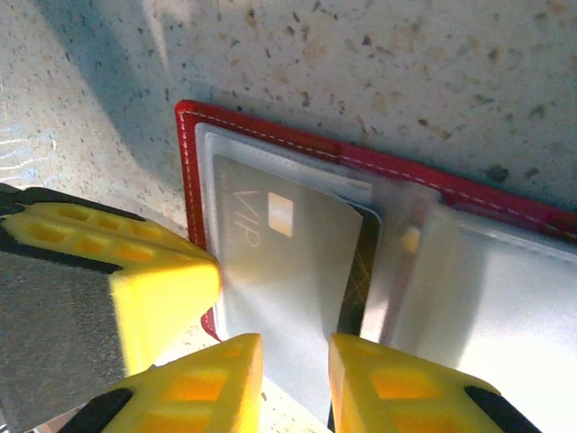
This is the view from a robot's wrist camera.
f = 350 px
Q: What's the camera depth reading for the dark card @ (361, 271)?
Options: 3.3 inches | 1.8 inches
A: 3.3 inches
Q: From where the camera sits, does the pale grey card marked VIP @ (279, 262) lie nearer than the surface at (120, 70)?
Options: No | Yes
A: Yes
Q: Between the surface at (164, 105) and the surface at (162, 391), what's closest to the camera?
Options: the surface at (164, 105) | the surface at (162, 391)
A: the surface at (162, 391)
Q: How much distance lies between the dark card @ (361, 271) and the pale grey card marked VIP @ (279, 262), point to point?
Options: 1.0 inches | 0.6 inches
A: 1.0 inches
Q: Which of these two is further from the camera: the surface at (254, 370), the surface at (181, 242)?
Options: the surface at (254, 370) | the surface at (181, 242)
A: the surface at (181, 242)
Q: Give the depth of the surface at (264, 142) relative to the camera.
Options: 3.6 inches | 2.0 inches | 1.1 inches
A: 3.6 inches
